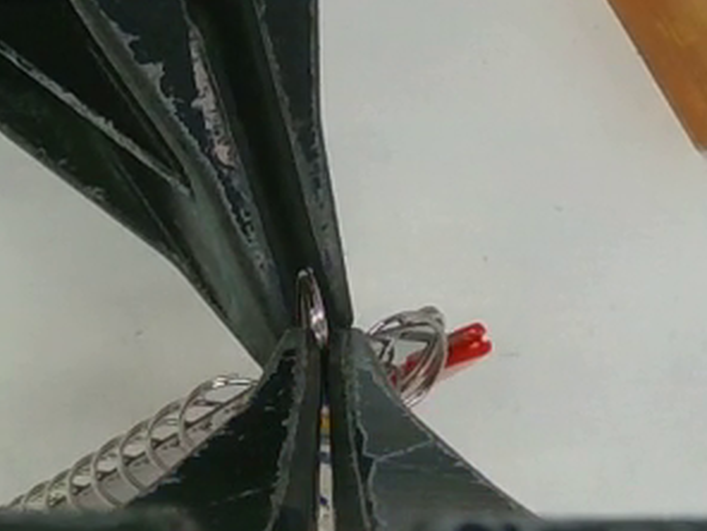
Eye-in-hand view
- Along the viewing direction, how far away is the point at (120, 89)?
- 15.1 cm.
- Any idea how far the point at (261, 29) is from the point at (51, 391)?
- 17.5 cm.
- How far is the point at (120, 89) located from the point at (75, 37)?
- 1.3 cm.
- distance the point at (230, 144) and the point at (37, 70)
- 3.8 cm.
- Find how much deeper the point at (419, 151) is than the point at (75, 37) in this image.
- 21.3 cm.
